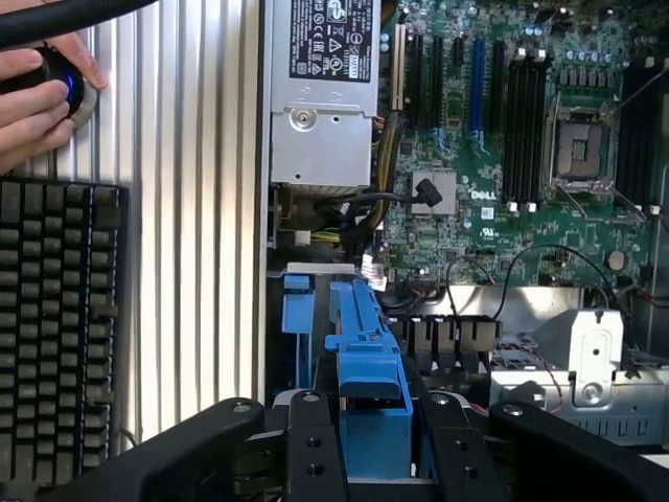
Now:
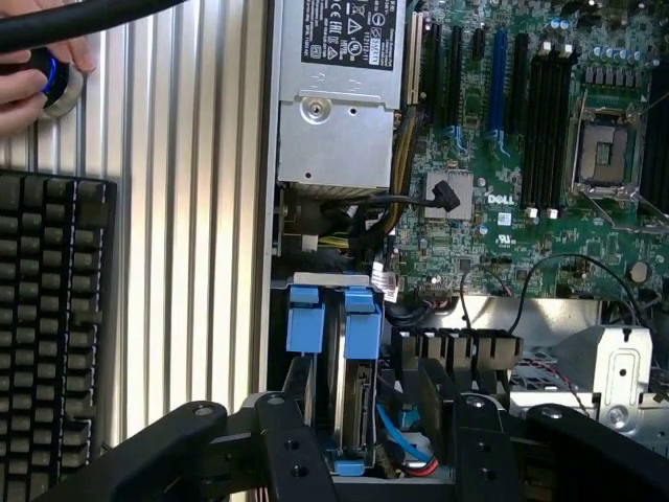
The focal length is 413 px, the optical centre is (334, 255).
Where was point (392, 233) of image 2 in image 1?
[380, 228]
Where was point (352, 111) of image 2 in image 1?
[335, 119]
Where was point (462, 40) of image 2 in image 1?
[443, 48]
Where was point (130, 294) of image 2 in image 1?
[142, 289]
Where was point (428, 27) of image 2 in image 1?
[410, 38]
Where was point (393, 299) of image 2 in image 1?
[382, 288]
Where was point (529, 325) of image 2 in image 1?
[515, 313]
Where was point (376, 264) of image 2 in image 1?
[366, 256]
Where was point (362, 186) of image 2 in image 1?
[346, 185]
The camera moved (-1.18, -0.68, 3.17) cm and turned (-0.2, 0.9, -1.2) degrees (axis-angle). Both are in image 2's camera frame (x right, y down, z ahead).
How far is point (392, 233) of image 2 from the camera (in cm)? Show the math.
Match in image 1: (380, 228)
Lens distortion: small
Corrected for the turn = (380, 228) rotated by (0.2, -0.9, 1.2) degrees = (374, 227)
Disparity in x = 374 − 392 = -18 px
Pixels from centre = 374 − 334 = 40 px
Depth = (focal length × move right − pixels from centre × move ahead) / disparity = (413 × (-1.18) − 40 × 3.17) / (-18) = (-487.34 − 126.8) / (-18) = -614.14 / (-18) = 34.1 cm
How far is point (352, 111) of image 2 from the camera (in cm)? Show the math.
Match in image 1: (335, 119)
Lens distortion: small
Corrected for the turn = (335, 119) rotated by (0.2, -0.9, 1.2) degrees = (331, 117)
Disparity in x = 331 − 352 = -21 px
Pixels from centre = 331 − 334 = -3 px
Depth = (focal length × move right − pixels from centre × move ahead) / disparity = (413 × (-1.18) − (-3) × 3.17) / (-21) = (-487.34 − (-9.51)) / (-21) = -477.83 / (-21) = 22.8 cm
